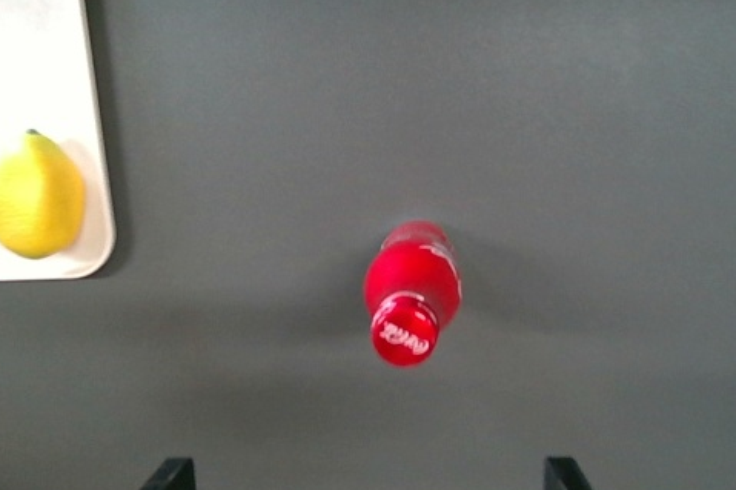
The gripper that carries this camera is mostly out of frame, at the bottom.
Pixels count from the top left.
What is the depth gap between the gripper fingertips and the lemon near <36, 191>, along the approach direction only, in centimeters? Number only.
22.4

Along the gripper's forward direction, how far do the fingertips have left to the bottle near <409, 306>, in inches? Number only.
2.9

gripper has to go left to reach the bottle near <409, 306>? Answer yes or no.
No.

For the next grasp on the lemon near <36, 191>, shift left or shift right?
left

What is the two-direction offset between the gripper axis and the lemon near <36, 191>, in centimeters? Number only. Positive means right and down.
-22.1, -7.2

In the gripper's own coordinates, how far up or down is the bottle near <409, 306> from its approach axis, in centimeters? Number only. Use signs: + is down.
-2.8

